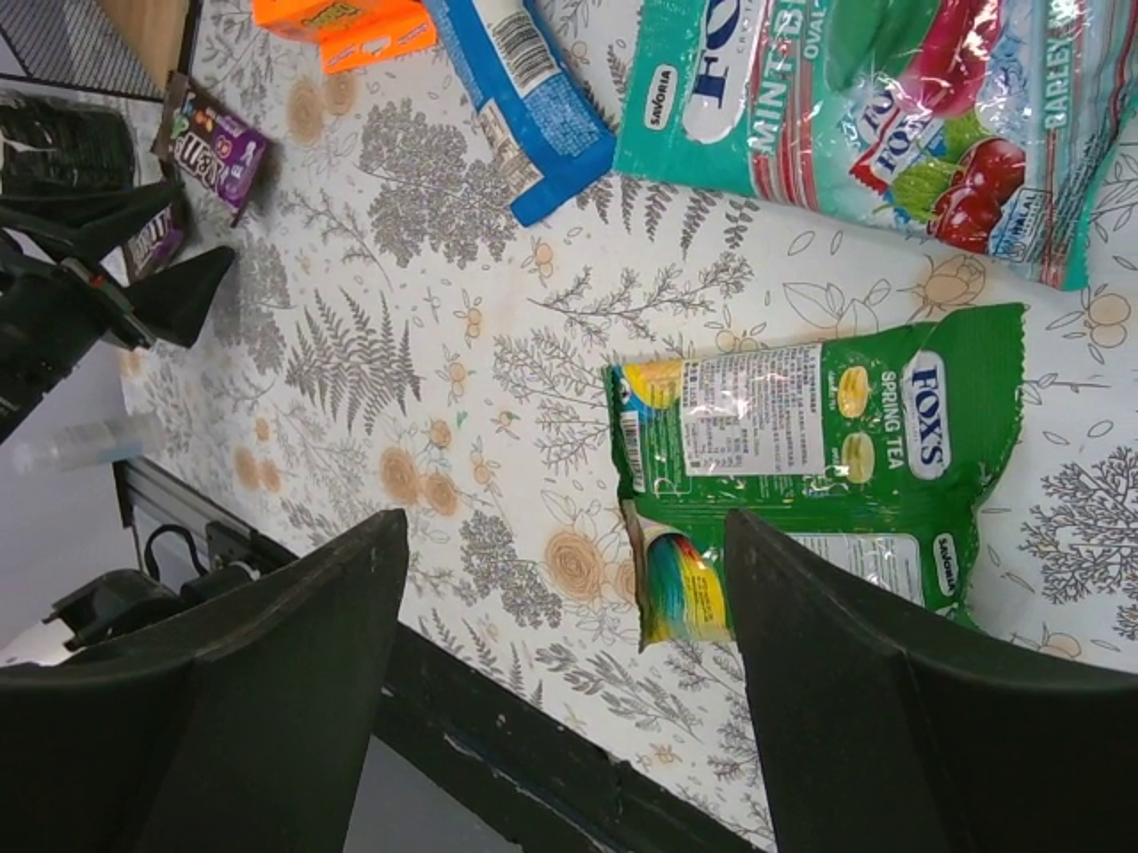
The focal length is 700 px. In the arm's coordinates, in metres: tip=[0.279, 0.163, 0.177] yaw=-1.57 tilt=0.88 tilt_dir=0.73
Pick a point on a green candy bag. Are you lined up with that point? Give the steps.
Green candy bag: at (866, 445)
Where the gripper would land if lowered vertically: (811, 409)
Gap right in the picture ~ 0.022 m
Gap up in the picture ~ -0.010 m
Picture right, in the arm's axes = (cos(yaw), sin(yaw)) = (cos(-1.57), sin(-1.57)) = (0.001, -1.000)
Picture up, in the arm's axes = (-sin(yaw), cos(yaw)) = (1.000, 0.001)
Move = gap right * picture right + gap up * picture up = 0.022 * (0.001, -1.000) + (-0.010) * (1.000, 0.001) = (-0.010, -0.022) m
Goal = tip + move = (0.279, 0.163) + (-0.010, -0.022) = (0.269, 0.141) m
Distance to move = sqrt((-0.010)**2 + (-0.022)**2) = 0.024 m
Lined up (within 0.02 m)? 0.024 >= 0.02, so no
